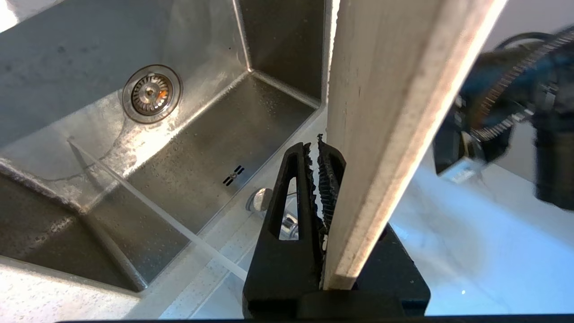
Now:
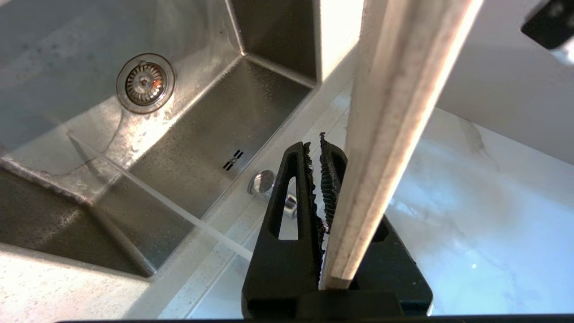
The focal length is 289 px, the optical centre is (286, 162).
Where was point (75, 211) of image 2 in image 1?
[68, 218]
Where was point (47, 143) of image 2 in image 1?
[47, 148]
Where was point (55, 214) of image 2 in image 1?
[49, 222]
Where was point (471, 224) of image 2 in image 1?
[467, 254]
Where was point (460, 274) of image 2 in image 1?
[455, 304]
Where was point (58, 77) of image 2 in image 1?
[65, 83]
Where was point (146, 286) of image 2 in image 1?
[136, 301]
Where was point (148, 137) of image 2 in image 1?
[148, 147]
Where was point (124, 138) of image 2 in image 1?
[125, 146]
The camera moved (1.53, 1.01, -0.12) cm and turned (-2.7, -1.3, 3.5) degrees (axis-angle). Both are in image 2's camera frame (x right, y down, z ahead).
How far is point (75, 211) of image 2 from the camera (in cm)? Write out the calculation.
Same point in image 1: (68, 218)
Lens distortion: small
Corrected for the turn = (68, 218) rotated by (2.7, 1.3, -3.5) degrees = (83, 216)
Parallax in x = 83 − 75 = 8 px, too small to triangulate
Estimated depth ≈ 48.4 cm
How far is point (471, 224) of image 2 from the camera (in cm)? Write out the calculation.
Same point in image 1: (467, 254)
Lens distortion: small
Corrected for the turn = (467, 254) rotated by (2.7, 1.3, -3.5) degrees = (479, 229)
Parallax in x = 479 − 471 = 8 px, too small to triangulate
Estimated depth ≈ 56.5 cm
